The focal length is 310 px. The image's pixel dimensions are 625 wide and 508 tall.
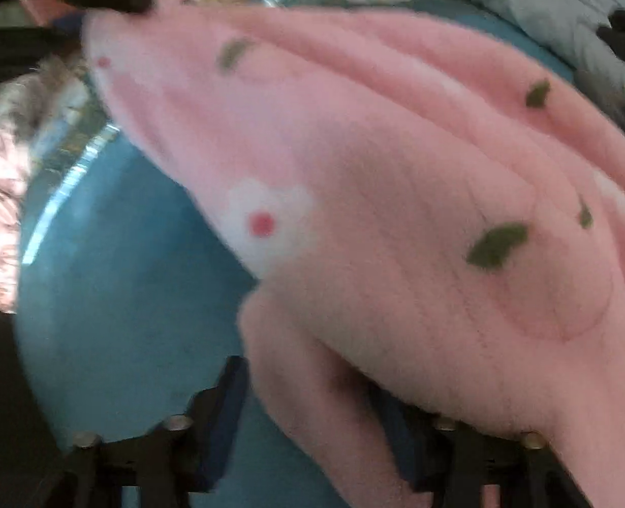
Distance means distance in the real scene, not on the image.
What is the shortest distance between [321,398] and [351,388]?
13mm

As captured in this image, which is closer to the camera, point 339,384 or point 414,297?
point 414,297

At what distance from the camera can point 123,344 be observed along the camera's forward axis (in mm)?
175

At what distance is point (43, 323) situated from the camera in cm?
19.3

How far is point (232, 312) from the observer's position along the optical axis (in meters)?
0.175

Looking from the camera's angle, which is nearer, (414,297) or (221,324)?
(414,297)

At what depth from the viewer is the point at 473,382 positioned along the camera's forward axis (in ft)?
0.269

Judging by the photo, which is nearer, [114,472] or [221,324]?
[114,472]

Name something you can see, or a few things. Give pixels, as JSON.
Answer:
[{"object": "pink garment", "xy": [410, 199]}]

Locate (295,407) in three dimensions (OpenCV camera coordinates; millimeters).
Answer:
(-7, 66, 123)

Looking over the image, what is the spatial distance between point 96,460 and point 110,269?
0.180m

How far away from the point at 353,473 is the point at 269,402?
51mm

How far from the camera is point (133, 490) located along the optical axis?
13.2 cm

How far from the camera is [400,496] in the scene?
0.096m

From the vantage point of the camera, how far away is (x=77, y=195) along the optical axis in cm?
24.4

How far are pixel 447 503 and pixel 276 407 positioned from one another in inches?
3.82

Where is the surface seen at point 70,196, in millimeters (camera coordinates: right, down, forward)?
(-247, -67, 246)

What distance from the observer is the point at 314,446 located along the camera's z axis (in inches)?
4.58
